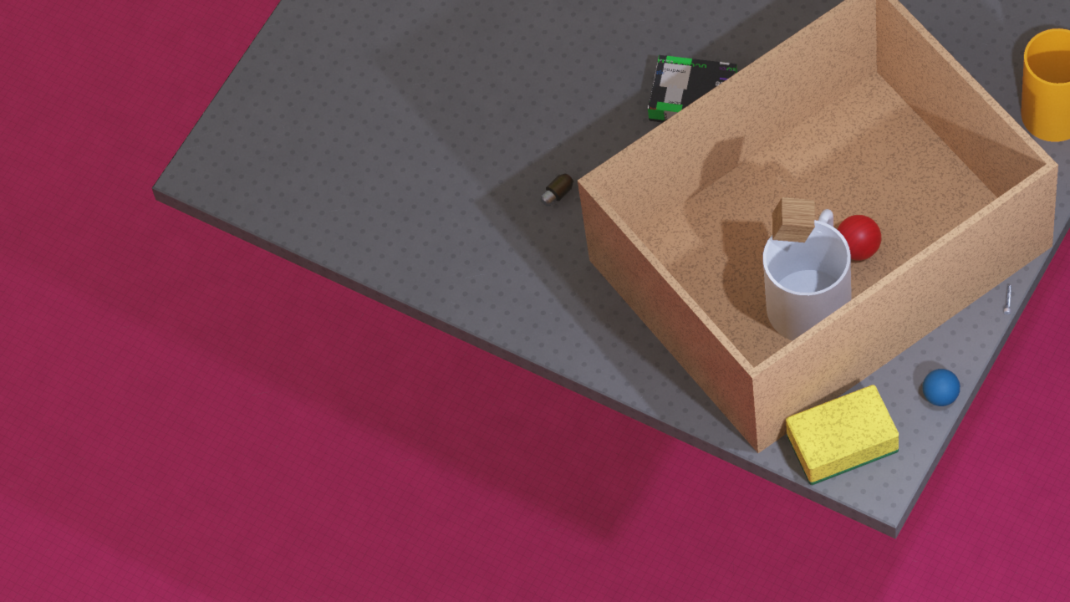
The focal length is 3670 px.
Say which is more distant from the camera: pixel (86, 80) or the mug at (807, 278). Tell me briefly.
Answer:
Pixel (86, 80), by depth.
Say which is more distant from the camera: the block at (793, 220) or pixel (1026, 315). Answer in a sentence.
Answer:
Pixel (1026, 315), it's more distant.
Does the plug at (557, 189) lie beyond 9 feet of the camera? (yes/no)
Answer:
yes
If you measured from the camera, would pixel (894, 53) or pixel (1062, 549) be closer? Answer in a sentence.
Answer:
It looks like pixel (894, 53) is nearer.
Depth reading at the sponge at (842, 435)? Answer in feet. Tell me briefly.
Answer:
Around 12.6 feet.
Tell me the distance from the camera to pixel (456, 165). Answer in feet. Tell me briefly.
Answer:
About 13.4 feet from the camera.
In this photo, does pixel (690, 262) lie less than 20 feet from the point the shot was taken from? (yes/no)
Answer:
yes
